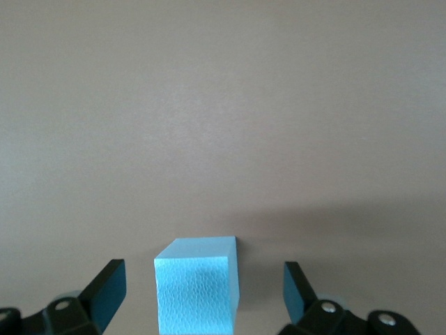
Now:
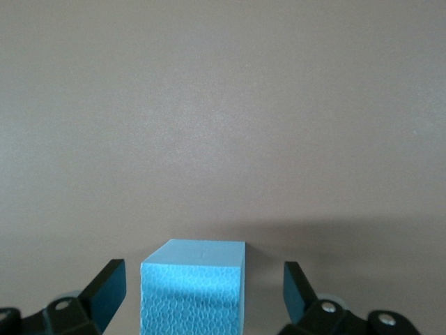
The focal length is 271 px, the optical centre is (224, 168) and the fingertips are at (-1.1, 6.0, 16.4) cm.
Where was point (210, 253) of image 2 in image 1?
[207, 247]
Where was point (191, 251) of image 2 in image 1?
[192, 247]
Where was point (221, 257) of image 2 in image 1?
[214, 250]
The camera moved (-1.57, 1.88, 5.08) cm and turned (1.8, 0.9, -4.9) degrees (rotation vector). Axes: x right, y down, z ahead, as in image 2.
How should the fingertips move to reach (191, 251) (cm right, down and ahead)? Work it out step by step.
Same point in image 1: (192, 247)
Lens distortion: small
Corrected for the turn = (192, 247) rotated by (-1.8, -0.9, 4.9) degrees = (180, 253)
Shift in x = 180 - 191 = -11 px
Pixels from centre = 180 - 224 = -44 px
Depth = (focal length * move right - pixels from centre * move ahead) / shift = (271 * (-1.57) - (-44) * 5.08) / (-11) = (-425.47 - (-223.52)) / (-11) = -201.95 / (-11) = 18.4 cm
Right of the camera = (x - centre x) * depth / focal length = (191 - 224) * 18.4 / 271 = -2.2 cm
Down from the camera = (y - centre y) * depth / focal length = (251 - 168) * 18.4 / 271 = 5.6 cm
Offset = (right, down, depth) - fingertips = (-2.2, 5.6, 18.4) - (-1.1, 6.0, 16.4) = (-1.1, -0.4, 2.0) cm
Would closing now pinch that exact spot? no
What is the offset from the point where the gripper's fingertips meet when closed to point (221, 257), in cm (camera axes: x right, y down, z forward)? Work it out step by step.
Same point in image 1: (214, 250)
Lens distortion: small
Corrected for the turn = (214, 250) rotated by (-1.8, -0.9, 4.9) degrees = (202, 258)
Shift in x = 202 - 221 = -19 px
Pixels from centre = 202 - 224 = -22 px
Depth = (focal length * move right - pixels from centre * move ahead) / shift = (271 * (-1.57) - (-22) * 5.08) / (-19) = (-425.47 - (-111.76)) / (-19) = -313.71 / (-19) = 16.5 cm
Right of the camera = (x - centre x) * depth / focal length = (221 - 224) * 16.5 / 271 = -0.2 cm
Down from the camera = (y - centre y) * depth / focal length = (257 - 168) * 16.5 / 271 = 5.4 cm
Offset = (right, down, depth) - fingertips = (-0.2, 5.4, 16.5) - (-1.1, 6.0, 16.4) = (0.9, -0.6, 0.1) cm
Would closing now pinch that exact spot? yes
